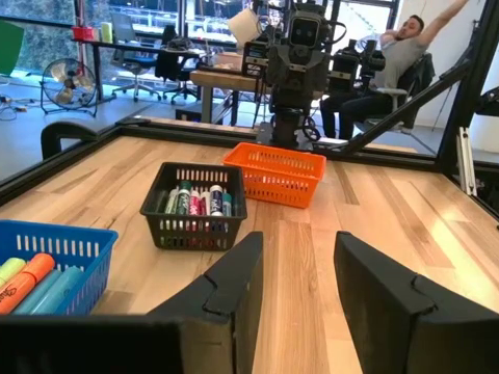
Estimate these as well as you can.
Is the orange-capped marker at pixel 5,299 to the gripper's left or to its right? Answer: Left.
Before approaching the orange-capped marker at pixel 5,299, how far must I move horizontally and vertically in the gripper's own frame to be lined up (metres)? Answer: Left by 0.207 metres, then down by 0.105 metres.
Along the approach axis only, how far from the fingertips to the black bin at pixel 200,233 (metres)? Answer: About 0.238 metres.
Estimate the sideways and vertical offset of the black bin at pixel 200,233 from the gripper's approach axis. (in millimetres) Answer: Left by 89 millimetres, then down by 117 millimetres.
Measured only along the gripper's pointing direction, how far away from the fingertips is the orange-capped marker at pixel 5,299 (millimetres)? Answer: About 107 millimetres.
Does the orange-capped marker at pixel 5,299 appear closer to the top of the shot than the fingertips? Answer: No.
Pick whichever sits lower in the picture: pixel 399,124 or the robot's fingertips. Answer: The robot's fingertips.
